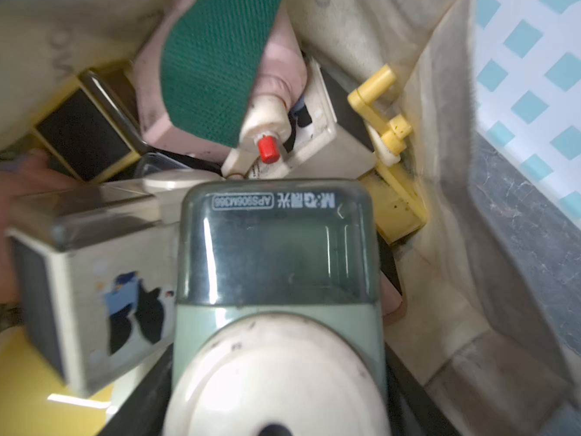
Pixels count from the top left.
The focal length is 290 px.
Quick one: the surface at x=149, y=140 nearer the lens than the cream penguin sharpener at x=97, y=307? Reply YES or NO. NO
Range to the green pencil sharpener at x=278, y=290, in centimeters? 8.0 cm.
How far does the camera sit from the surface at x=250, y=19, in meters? Approximately 0.123 m.
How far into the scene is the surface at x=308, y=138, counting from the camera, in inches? The depth is 6.0 in.
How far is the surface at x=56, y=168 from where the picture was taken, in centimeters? Maybe 16.3 cm.
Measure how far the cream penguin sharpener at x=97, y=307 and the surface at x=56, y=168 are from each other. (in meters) About 0.111 m.
